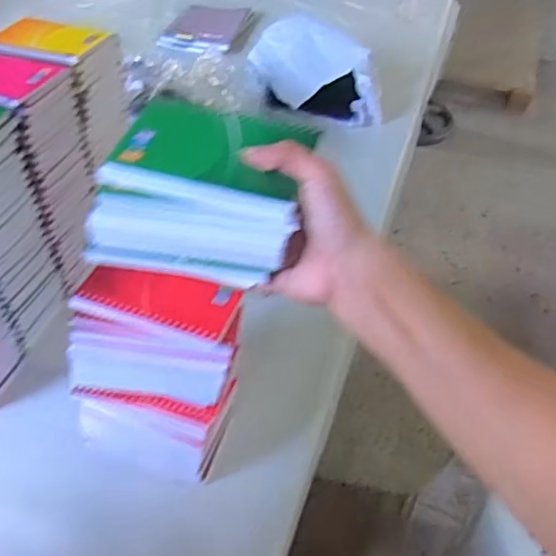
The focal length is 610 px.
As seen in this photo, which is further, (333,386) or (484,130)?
(484,130)

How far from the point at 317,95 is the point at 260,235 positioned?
2.313 feet

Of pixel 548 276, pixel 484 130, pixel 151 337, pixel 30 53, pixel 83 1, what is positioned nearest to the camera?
pixel 151 337

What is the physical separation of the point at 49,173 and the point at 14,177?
5.3cm

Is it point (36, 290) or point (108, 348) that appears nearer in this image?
point (108, 348)

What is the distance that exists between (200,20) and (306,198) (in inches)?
43.98

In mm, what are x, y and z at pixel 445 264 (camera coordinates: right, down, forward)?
(501, -47, 1893)

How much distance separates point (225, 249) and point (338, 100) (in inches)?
27.68

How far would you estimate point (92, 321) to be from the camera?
488 millimetres

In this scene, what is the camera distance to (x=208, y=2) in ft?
4.604

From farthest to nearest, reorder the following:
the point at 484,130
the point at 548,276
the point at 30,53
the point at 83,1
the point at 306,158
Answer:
the point at 484,130, the point at 548,276, the point at 83,1, the point at 30,53, the point at 306,158

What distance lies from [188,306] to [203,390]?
76mm

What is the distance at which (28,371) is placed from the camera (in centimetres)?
67.0

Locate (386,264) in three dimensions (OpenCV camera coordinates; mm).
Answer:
(62, -9, 358)

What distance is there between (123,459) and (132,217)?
0.292 metres

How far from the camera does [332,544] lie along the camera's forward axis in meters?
1.393

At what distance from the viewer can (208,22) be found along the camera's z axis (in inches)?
52.34

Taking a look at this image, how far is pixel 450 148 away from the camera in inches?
94.03

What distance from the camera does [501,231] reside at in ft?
7.151

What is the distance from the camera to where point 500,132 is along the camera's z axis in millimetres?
2300

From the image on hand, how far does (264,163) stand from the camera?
384 mm

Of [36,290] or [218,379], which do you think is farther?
[36,290]

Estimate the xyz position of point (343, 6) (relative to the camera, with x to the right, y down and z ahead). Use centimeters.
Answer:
(15.2, -63.6, 139.1)
